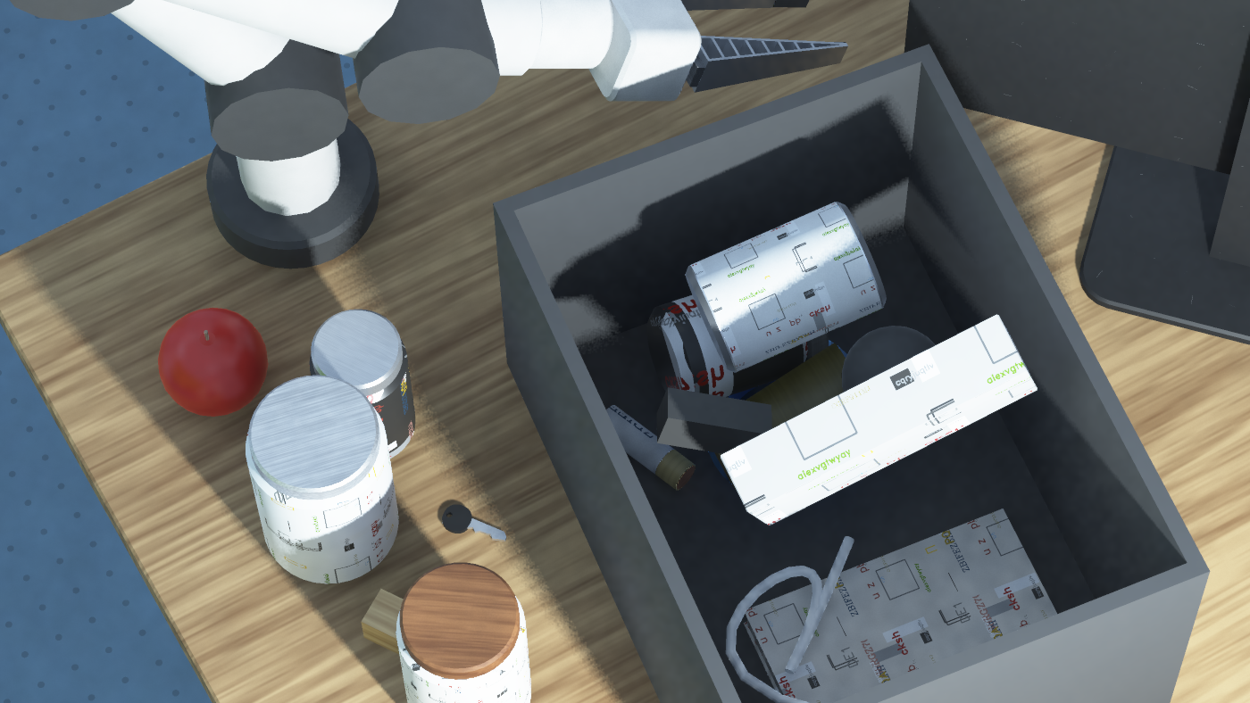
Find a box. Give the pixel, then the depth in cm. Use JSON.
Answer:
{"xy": [879, 422], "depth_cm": 228.9}

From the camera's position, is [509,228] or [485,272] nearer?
[509,228]

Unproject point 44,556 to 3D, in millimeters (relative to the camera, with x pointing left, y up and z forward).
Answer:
(507, -179, 3326)

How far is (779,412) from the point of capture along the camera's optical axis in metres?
2.442

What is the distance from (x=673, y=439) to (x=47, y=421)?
1155mm

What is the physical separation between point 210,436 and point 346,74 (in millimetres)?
1039

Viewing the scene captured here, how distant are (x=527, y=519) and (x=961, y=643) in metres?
0.300

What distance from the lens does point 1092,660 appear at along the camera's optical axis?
2317 mm

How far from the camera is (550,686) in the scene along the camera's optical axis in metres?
2.473

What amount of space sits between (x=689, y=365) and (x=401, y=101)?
0.251 metres

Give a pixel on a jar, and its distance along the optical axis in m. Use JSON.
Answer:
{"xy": [463, 638], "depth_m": 2.349}

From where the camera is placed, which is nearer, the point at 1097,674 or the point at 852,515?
the point at 1097,674

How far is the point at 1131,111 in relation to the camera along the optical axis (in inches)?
99.21

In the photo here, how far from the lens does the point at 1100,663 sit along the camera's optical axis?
2.328m

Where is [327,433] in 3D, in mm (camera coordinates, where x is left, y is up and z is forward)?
(188, -51, 2402)

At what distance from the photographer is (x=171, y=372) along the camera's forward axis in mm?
2521

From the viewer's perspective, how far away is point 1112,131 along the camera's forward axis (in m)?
2.549

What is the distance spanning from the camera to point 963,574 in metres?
2.479

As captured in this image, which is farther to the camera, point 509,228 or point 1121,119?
point 1121,119
